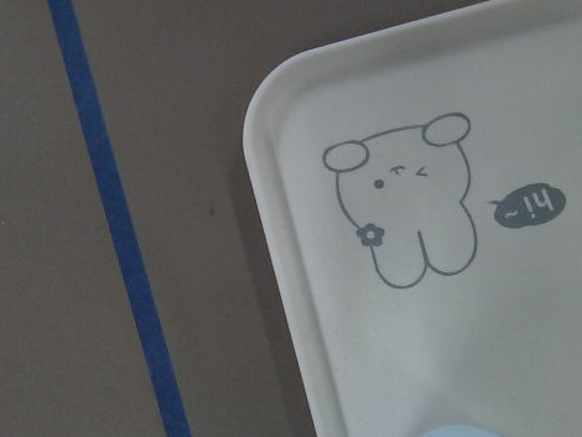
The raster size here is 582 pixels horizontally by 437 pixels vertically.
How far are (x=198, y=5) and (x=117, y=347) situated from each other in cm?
14.5

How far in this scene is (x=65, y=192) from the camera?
9.47 inches

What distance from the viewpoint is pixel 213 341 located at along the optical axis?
234 mm

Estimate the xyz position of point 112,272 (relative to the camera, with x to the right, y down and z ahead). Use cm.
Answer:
(-7.4, 2.3, 23.7)

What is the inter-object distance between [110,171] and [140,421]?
0.341 feet

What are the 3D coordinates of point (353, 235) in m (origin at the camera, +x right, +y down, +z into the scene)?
(0.025, 0.007, 0.232)

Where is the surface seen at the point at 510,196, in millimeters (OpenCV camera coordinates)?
(88, -9, 231)

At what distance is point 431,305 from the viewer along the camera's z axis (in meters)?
0.23

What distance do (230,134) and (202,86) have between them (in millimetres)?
23

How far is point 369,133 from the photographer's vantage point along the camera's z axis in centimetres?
23.4

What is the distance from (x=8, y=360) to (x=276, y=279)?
11.7 centimetres

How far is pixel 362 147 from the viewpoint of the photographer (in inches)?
9.22

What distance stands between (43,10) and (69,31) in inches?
0.57

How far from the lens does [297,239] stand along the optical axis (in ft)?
0.76

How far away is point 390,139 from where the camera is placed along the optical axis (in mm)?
234

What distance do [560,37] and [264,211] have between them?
13.7cm

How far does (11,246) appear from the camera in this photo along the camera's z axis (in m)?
0.24

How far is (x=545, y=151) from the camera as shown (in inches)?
9.10
